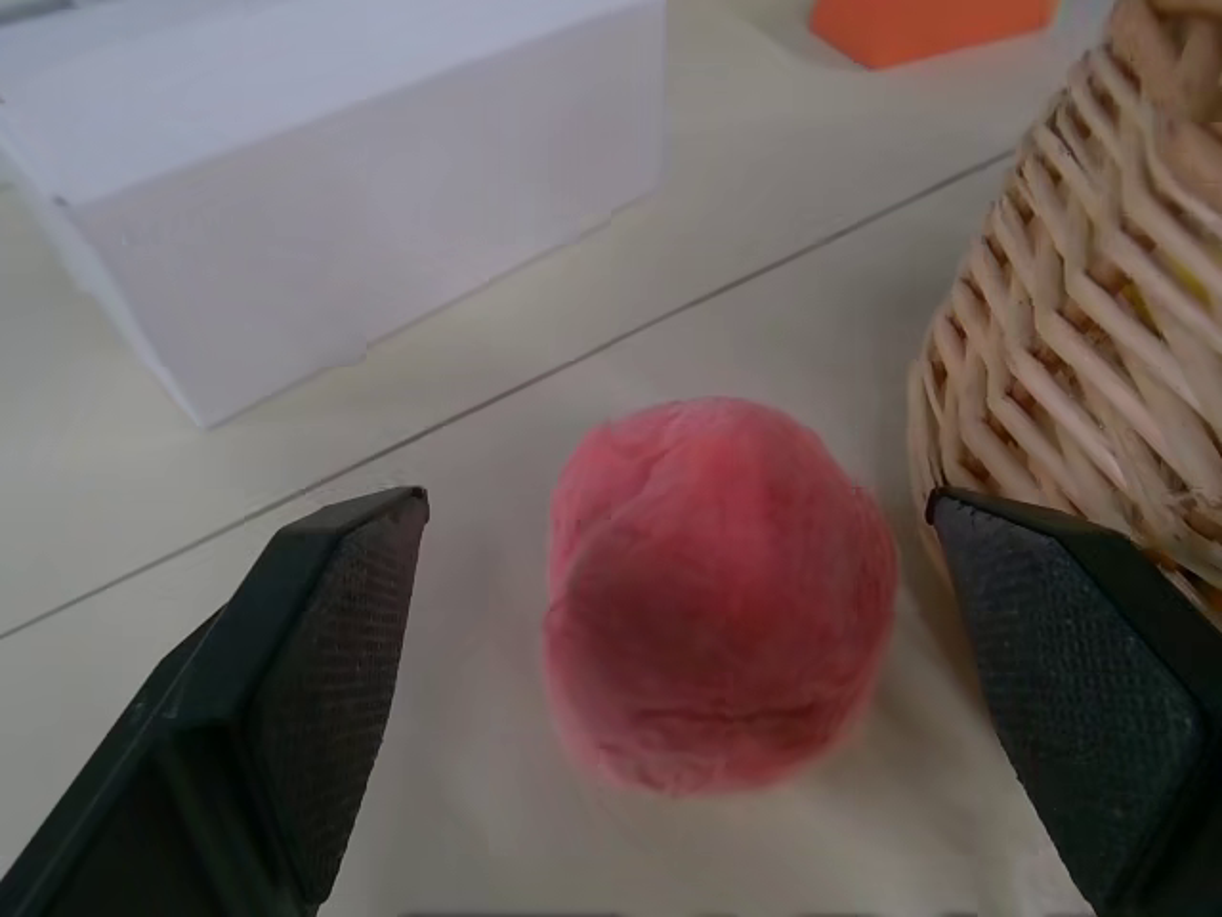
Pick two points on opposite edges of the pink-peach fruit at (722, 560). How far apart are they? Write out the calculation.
Actual span ≈ 5.6 cm
Edges: (708, 792), (733, 397)
Span in the image = √((733 - 708)² + (792 - 397)²) = 396 px
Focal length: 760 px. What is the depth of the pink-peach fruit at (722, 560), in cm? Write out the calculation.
Depth = focal length · actual span / span in the image = 760 · 5.6 / 396 = 10.7 cm
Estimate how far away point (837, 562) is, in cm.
10.5
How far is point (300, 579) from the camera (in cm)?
7.0
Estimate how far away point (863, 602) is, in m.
0.107
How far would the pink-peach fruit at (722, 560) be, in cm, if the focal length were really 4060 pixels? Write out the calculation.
Depth = focal length · actual span / span in the image = 4060 · 5.6 / 396 = 57.4 cm
